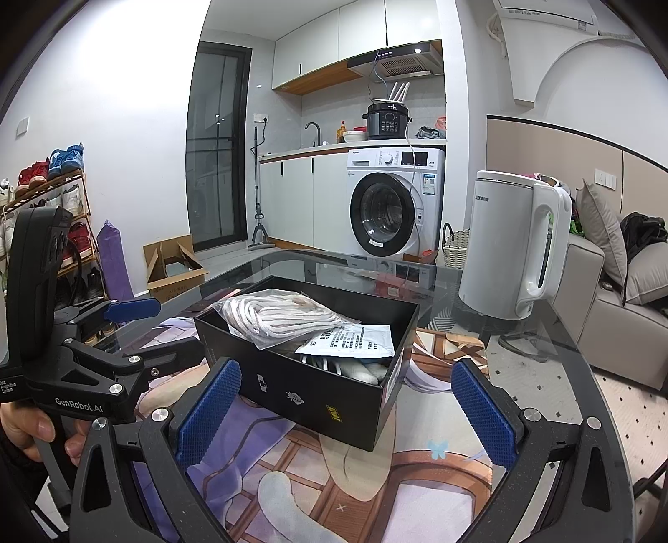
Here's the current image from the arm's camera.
<question>Please compare the surface at (x=514, y=107) and the surface at (x=345, y=448) and say which is nearer to the camera. Return JSON.</question>
<answer>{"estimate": "surface at (x=345, y=448)"}</answer>
<question>camera to the surface at (x=260, y=132) distance pls
Use m. Return JSON.</question>
<answer>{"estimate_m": 2.086}</answer>
<question>Check if the surface at (x=313, y=247) is closer to camera than the surface at (x=450, y=121). Return JSON.</question>
<answer>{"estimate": false}</answer>
